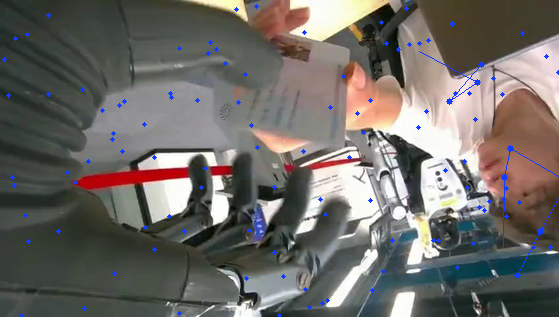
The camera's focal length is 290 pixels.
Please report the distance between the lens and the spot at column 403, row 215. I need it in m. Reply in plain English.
The depth is 2.25 m.

